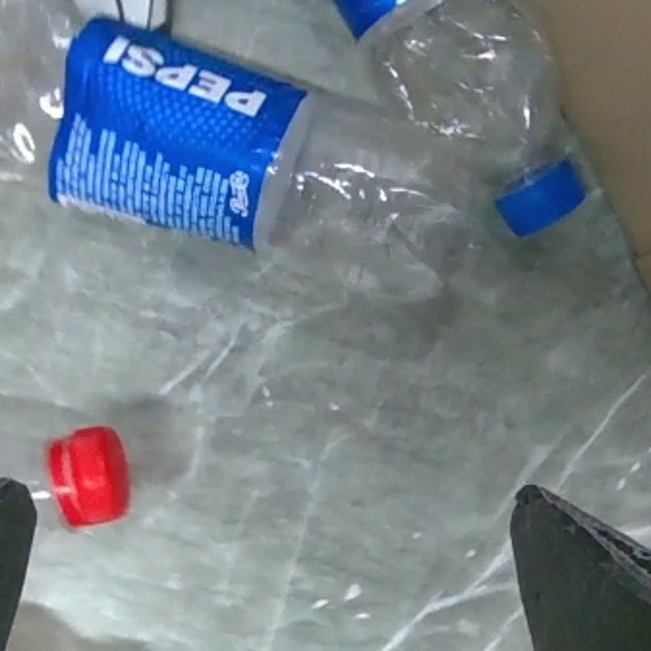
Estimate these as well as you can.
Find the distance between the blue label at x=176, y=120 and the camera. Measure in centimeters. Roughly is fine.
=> 27 centimeters.
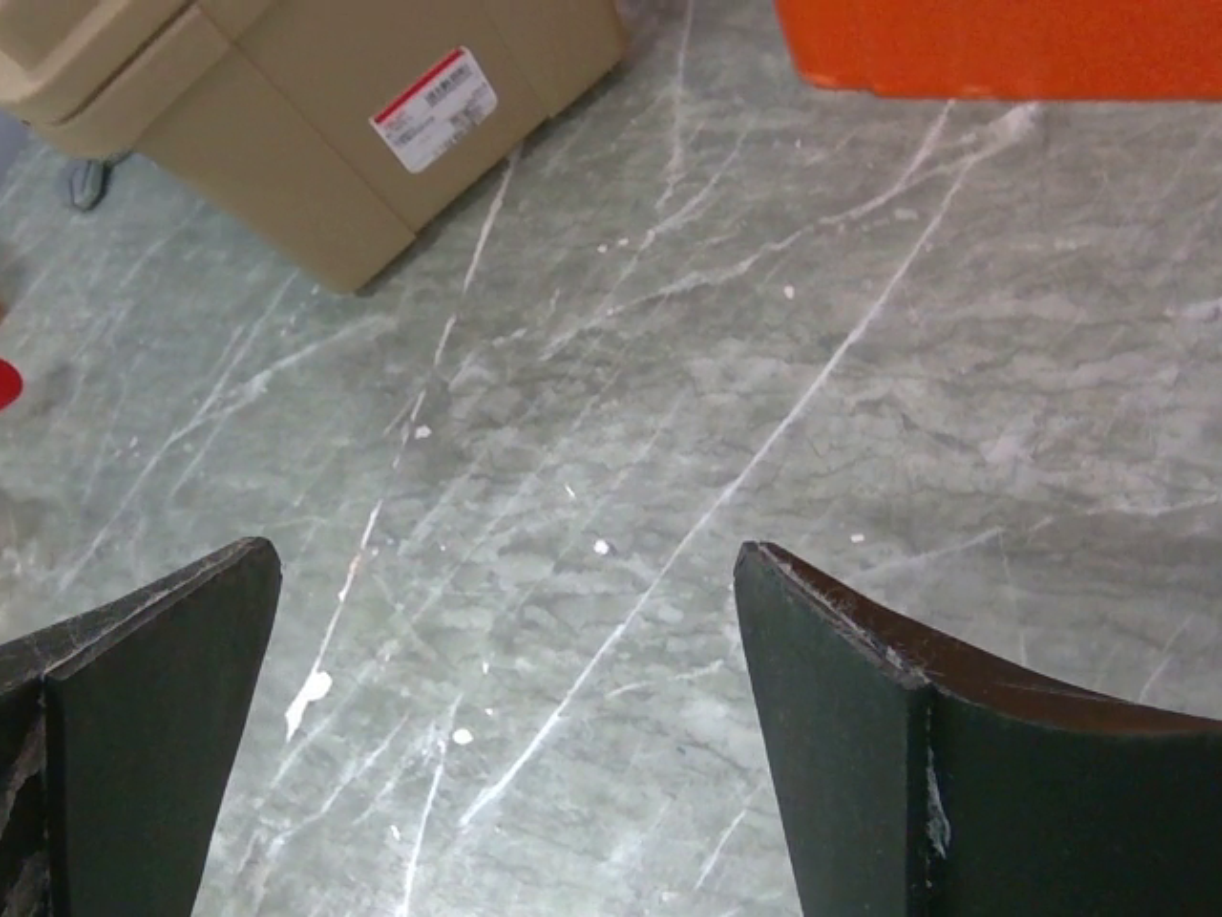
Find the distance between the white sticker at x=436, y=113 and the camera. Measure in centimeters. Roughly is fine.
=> 38 centimeters.
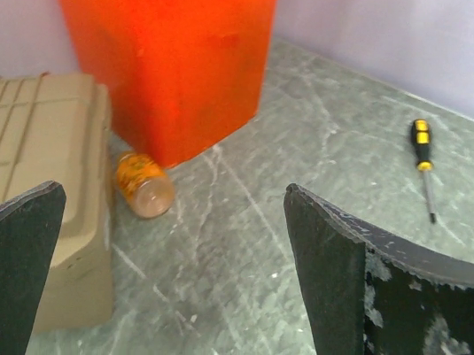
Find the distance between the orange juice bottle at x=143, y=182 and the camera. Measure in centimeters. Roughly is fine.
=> 49 centimeters.
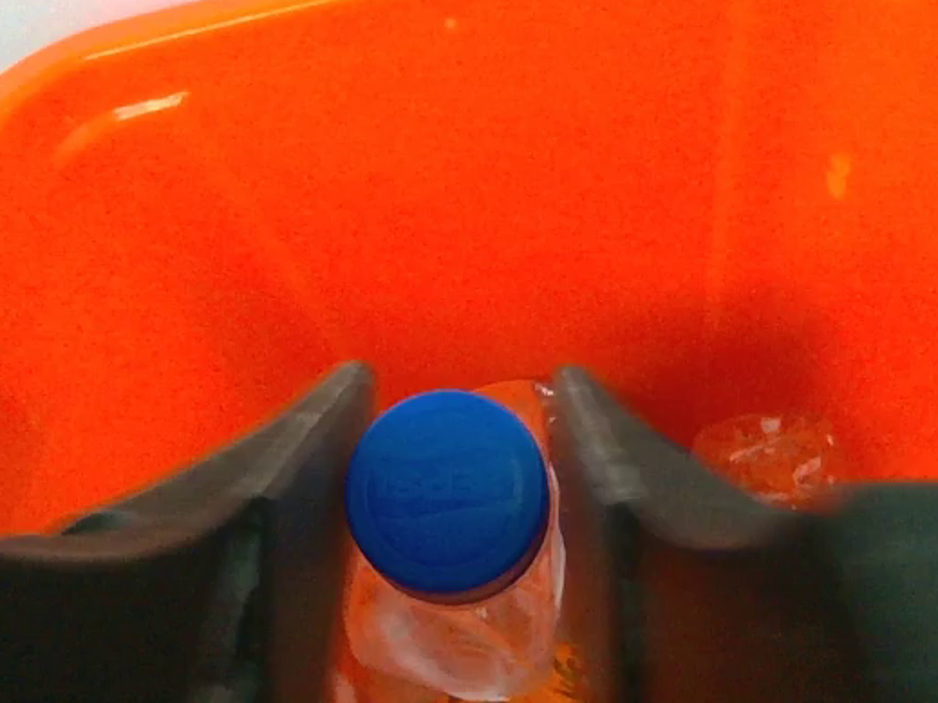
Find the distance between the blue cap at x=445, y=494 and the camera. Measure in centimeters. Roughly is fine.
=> 11 centimeters.
